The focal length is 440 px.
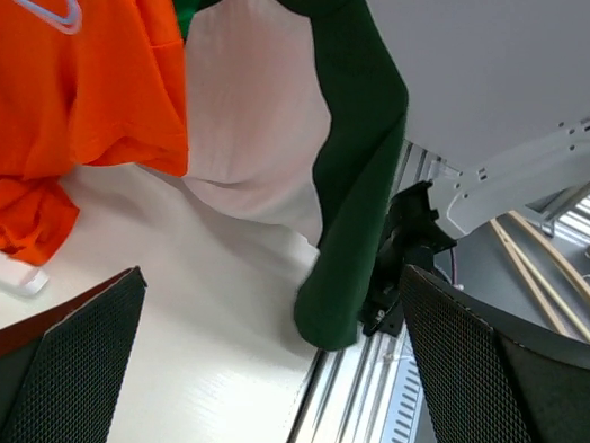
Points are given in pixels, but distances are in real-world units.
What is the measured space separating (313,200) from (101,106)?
0.228 metres

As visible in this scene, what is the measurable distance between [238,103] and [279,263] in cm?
22.0

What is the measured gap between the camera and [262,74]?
18.44 inches

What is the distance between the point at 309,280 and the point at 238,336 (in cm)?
13.1

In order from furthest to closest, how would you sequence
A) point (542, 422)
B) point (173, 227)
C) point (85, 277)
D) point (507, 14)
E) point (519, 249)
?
point (519, 249) → point (507, 14) → point (173, 227) → point (85, 277) → point (542, 422)

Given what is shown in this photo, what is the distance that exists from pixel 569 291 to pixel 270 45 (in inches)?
24.23

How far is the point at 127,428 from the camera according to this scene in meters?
0.430

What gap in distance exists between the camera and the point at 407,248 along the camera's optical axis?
552mm

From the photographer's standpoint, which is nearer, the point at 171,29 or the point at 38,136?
the point at 171,29

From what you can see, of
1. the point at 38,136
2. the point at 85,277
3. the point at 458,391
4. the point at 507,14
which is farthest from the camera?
the point at 507,14

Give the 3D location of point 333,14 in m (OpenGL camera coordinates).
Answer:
(0.032, 0.174, -0.371)

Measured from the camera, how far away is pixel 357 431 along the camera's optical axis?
1.628 feet

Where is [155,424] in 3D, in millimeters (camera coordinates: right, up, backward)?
(-142, -207, -439)

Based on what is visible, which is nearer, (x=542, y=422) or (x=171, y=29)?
(x=542, y=422)

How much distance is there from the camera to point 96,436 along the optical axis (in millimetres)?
108

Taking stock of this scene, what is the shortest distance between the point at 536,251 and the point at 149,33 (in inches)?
27.23

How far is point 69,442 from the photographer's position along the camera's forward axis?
9.4 centimetres

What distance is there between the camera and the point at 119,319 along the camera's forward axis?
126 millimetres

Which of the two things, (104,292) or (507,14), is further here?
(507,14)

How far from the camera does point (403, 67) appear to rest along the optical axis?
29.99 inches

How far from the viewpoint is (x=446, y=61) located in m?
0.731

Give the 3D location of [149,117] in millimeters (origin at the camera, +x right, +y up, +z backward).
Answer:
(-136, 96, -403)

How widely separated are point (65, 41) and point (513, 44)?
62.4 centimetres
